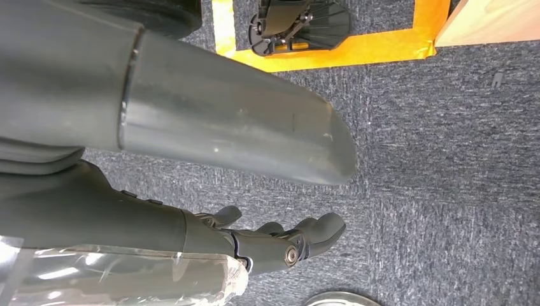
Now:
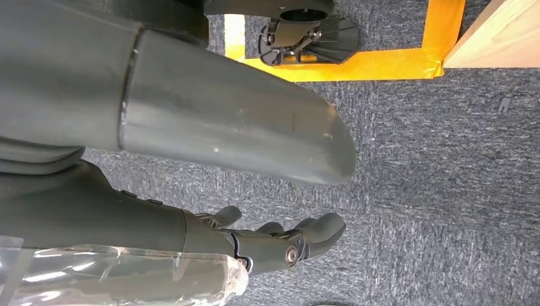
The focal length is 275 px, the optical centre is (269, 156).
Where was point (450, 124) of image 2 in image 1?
[445, 103]
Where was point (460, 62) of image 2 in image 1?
[451, 38]
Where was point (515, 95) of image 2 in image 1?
[507, 70]
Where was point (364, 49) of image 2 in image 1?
[355, 33]
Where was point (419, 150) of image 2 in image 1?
[415, 131]
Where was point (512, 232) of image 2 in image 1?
[511, 205]
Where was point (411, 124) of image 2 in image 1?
[406, 106]
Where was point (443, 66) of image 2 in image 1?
[435, 45]
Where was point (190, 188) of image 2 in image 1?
[189, 185]
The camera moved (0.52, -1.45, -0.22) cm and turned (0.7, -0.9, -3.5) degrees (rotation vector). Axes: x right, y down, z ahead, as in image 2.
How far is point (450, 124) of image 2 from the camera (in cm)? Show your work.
Match in image 1: (445, 103)
Lens distortion: small
Corrected for the turn = (445, 103) rotated by (-0.7, 0.9, 3.5) degrees = (454, 117)
Disparity in y = 117 - 124 = -7 px, too small to triangulate
Depth ≈ 54.9 cm
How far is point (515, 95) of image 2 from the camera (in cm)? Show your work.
Match in image 1: (507, 70)
Lens distortion: small
Corrected for the turn = (507, 70) rotated by (-0.7, 0.9, 3.5) degrees = (519, 87)
Disparity in y = 87 - 95 = -8 px, too small to triangulate
Depth ≈ 50.0 cm
